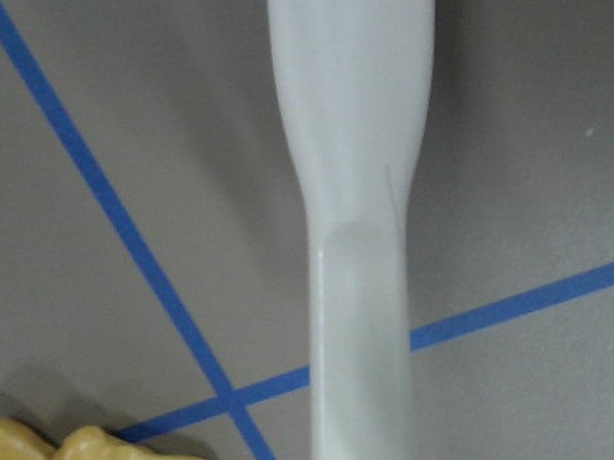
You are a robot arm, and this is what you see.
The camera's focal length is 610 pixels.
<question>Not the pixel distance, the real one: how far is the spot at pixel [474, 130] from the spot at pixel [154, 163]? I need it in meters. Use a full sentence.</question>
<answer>Going straight from the spot at pixel [474, 130] to the spot at pixel [154, 163] covers 0.133 m.</answer>
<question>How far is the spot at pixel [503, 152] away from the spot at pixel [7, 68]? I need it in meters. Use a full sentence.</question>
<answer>A straight line from the spot at pixel [503, 152] to the spot at pixel [7, 68] would be 0.207 m long.</answer>
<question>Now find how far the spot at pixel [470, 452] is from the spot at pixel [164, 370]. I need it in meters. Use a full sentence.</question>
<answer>A straight line from the spot at pixel [164, 370] to the spot at pixel [470, 452] would be 0.151 m long.</answer>
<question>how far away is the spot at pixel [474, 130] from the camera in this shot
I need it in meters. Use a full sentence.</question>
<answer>The distance from the camera to the spot at pixel [474, 130] comes out to 0.233 m.</answer>
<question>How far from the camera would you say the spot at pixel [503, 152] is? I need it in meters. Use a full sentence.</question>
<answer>The distance from the camera to the spot at pixel [503, 152] is 0.234 m.</answer>
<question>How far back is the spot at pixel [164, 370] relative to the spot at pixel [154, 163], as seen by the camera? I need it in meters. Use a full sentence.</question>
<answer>The additional distance from the camera to the spot at pixel [164, 370], beyond the spot at pixel [154, 163], is 0.041 m.</answer>
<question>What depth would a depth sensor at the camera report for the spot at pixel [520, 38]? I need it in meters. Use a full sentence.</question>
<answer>The spot at pixel [520, 38] lies at roughly 0.218 m from the camera.</answer>
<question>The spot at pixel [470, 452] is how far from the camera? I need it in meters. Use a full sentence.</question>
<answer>The distance from the camera to the spot at pixel [470, 452] is 0.288 m.</answer>
